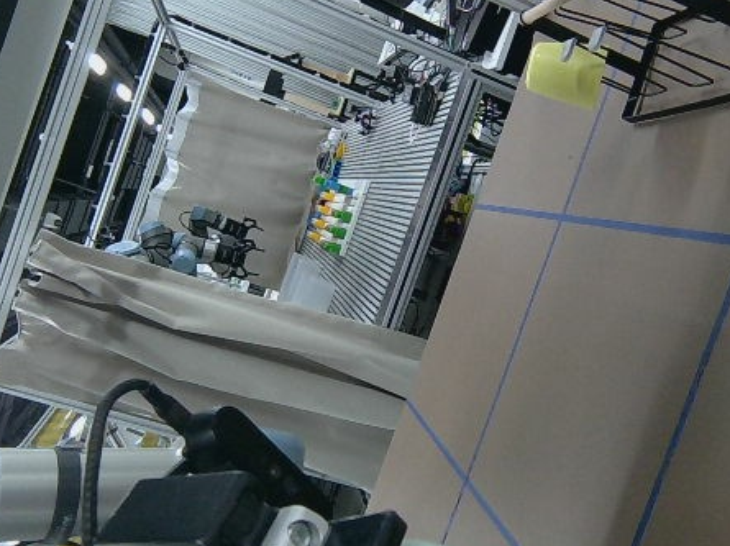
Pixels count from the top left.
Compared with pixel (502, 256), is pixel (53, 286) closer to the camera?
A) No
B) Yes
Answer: A
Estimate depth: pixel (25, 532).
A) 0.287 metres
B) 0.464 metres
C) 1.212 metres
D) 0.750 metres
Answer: D
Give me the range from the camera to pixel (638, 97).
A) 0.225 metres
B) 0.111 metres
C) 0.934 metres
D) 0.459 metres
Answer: C
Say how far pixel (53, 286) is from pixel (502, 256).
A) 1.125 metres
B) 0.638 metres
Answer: A
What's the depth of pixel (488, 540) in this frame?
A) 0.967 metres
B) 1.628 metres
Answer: A
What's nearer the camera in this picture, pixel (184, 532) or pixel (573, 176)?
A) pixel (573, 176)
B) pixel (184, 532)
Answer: B
